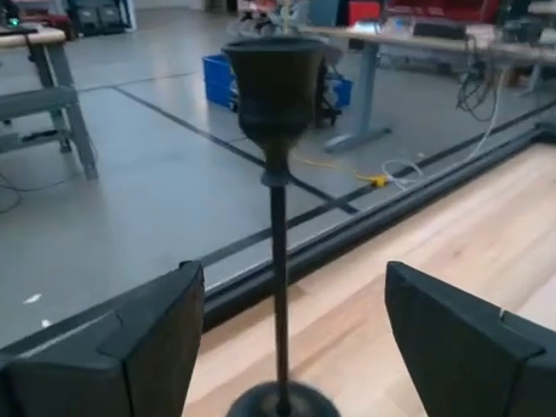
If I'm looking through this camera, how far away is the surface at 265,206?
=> Around 212.2 cm
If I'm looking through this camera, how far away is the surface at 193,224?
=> Around 195.4 cm
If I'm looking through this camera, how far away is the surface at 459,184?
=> Around 47.6 cm
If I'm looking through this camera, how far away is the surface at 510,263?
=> Around 35.2 cm
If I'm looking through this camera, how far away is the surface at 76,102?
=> Around 220.8 cm
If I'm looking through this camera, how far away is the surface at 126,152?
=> Around 273.3 cm
